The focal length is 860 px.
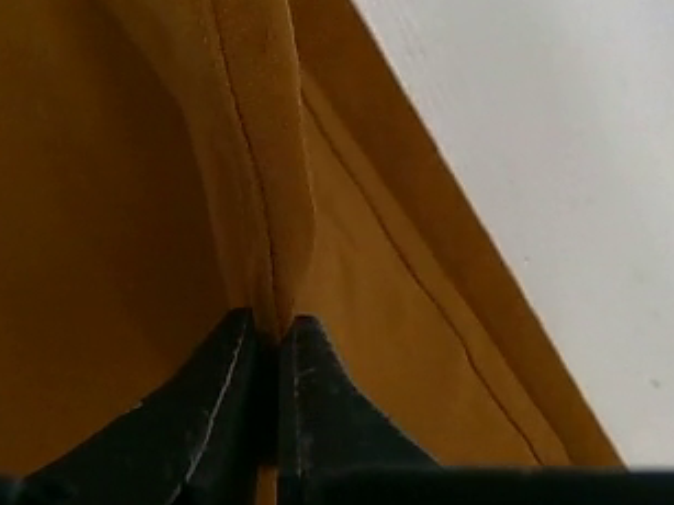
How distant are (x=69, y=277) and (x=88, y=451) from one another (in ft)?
0.608

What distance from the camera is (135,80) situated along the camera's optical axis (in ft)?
0.823

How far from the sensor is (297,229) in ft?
0.458

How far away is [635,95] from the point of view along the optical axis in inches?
12.05

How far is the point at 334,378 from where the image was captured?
0.361 feet

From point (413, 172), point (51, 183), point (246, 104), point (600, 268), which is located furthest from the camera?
point (600, 268)

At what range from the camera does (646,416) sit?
0.334 m

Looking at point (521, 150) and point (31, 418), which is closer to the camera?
point (31, 418)

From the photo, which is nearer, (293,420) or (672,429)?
(293,420)

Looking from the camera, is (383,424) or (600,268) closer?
(383,424)

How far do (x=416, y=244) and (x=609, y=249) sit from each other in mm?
79

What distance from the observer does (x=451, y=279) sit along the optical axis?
293 mm

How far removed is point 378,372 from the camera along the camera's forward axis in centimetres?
28.0

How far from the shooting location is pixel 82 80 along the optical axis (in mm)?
250

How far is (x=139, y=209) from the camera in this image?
0.260 m

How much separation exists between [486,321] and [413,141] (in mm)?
68

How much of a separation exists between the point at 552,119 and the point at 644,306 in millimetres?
80

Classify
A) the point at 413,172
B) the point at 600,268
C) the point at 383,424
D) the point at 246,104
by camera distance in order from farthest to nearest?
the point at 600,268, the point at 413,172, the point at 246,104, the point at 383,424

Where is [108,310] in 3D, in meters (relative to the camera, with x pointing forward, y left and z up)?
(0.266, 0.071, -0.018)

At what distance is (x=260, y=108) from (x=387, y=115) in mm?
152

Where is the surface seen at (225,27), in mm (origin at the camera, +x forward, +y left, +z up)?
(131, 17, 35)

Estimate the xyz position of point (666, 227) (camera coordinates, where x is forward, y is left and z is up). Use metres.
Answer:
(0.319, -0.121, 0.009)

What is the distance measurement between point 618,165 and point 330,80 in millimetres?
111
